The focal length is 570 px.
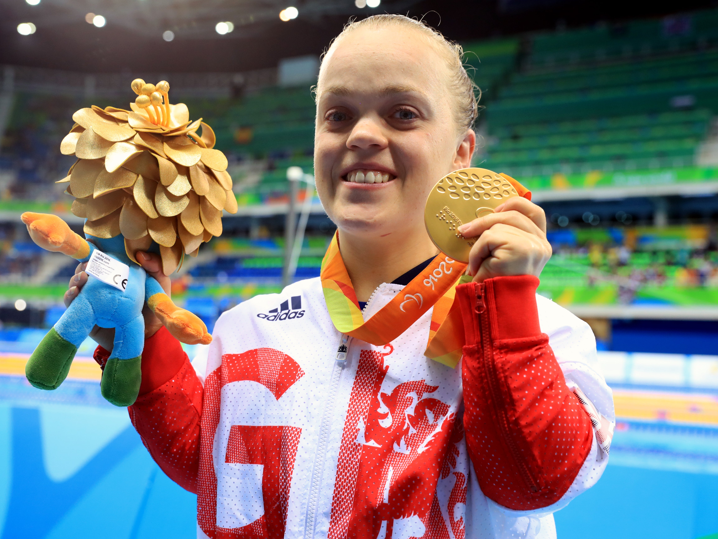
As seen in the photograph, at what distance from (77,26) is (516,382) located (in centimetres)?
1791

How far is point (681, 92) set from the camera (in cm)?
1277

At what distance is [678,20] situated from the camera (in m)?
14.2

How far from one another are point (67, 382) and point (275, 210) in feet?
32.5

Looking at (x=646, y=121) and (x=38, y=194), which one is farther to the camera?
(x=38, y=194)

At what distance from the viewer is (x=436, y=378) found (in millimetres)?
818

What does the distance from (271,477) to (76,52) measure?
1941 centimetres

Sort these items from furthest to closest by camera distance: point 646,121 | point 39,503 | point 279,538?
1. point 646,121
2. point 39,503
3. point 279,538

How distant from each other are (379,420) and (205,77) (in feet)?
67.7

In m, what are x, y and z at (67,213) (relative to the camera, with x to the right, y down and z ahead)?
(-7.56, -1.46, 14.63)

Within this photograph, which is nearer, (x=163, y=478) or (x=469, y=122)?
(x=469, y=122)

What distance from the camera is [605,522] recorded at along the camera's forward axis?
181 centimetres

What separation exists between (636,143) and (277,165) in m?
9.21

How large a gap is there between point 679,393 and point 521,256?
5.79 meters

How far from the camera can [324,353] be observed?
90 centimetres

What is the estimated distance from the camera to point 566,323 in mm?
802

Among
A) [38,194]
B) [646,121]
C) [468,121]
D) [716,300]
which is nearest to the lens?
[468,121]

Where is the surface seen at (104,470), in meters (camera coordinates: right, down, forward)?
(-1.00, 0.79, 2.22)

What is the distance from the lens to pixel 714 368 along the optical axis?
6.23 metres

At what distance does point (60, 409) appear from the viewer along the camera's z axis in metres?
2.79

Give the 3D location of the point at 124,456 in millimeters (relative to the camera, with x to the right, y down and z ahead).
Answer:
(-966, 772, 2333)

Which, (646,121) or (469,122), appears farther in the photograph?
(646,121)

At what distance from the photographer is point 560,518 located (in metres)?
1.87
